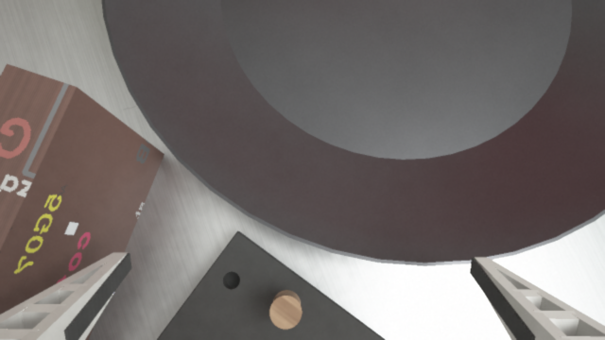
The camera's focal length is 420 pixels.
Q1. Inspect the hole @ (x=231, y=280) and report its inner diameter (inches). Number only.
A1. 0.3

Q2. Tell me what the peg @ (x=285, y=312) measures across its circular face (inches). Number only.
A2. 0.4

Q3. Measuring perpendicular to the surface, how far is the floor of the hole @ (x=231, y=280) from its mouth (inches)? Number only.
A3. 0.3

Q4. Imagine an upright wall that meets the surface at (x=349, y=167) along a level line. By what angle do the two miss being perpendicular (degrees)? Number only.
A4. 27

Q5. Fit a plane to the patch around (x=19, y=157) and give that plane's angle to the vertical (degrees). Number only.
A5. 90

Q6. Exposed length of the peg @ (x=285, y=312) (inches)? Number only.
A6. 0.9

